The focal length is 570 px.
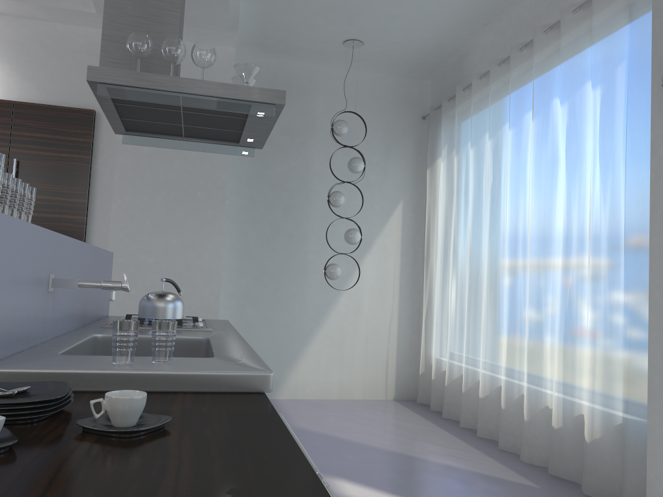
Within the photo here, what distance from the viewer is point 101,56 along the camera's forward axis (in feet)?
9.47

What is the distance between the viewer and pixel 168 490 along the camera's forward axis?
2.63ft

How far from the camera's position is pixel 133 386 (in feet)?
4.89

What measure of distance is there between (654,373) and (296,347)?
3612mm

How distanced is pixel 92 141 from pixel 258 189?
1.71 m

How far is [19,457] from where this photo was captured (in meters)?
0.91

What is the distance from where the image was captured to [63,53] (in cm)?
470

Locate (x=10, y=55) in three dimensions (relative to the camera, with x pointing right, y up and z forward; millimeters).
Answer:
(-2575, 1546, 4608)

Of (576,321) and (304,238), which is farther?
(304,238)

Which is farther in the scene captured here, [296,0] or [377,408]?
[377,408]

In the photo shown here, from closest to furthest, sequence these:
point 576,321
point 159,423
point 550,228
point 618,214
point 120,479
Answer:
point 120,479
point 159,423
point 618,214
point 576,321
point 550,228

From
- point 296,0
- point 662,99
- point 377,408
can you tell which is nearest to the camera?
point 662,99

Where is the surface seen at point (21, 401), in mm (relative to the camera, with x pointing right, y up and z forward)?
(-599, -296, 1108)

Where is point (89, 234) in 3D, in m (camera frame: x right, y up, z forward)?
(-1.97, 0.11, 4.67)

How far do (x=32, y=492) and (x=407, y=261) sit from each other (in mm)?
5582

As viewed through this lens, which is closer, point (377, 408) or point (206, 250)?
point (206, 250)

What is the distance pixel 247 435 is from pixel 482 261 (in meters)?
4.05

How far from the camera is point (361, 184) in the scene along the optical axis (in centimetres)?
614

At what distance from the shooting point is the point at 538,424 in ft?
12.9

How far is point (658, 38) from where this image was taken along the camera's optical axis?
9.85ft

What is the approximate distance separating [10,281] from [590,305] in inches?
121

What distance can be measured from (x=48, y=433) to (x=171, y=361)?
2.05 feet

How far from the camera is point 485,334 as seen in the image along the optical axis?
4651 mm
